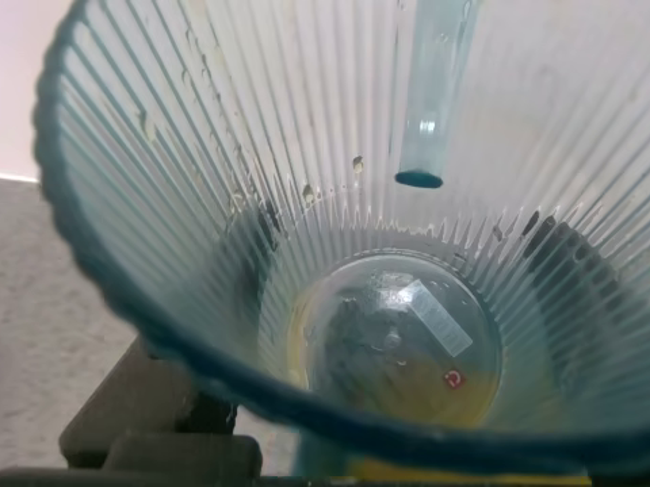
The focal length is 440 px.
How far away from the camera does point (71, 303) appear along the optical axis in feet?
1.105

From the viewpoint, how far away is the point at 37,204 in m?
0.395

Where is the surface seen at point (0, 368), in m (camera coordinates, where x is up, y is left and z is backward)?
(-0.083, 0.213, -0.305)

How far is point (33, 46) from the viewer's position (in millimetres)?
321

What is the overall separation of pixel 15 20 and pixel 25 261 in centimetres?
17.2

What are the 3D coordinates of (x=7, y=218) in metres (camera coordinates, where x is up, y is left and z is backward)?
(0.021, 0.263, -0.386)

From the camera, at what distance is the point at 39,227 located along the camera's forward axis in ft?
1.249

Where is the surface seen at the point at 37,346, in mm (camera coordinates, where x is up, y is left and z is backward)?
(-71, 196, -315)

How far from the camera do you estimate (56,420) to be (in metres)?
0.285

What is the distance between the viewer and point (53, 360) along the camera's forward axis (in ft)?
1.014

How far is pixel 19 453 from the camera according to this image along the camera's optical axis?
10.74 inches

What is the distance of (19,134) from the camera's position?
1.243 feet

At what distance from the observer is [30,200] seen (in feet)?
1.307

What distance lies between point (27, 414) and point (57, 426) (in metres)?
0.022

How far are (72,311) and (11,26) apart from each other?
199 mm
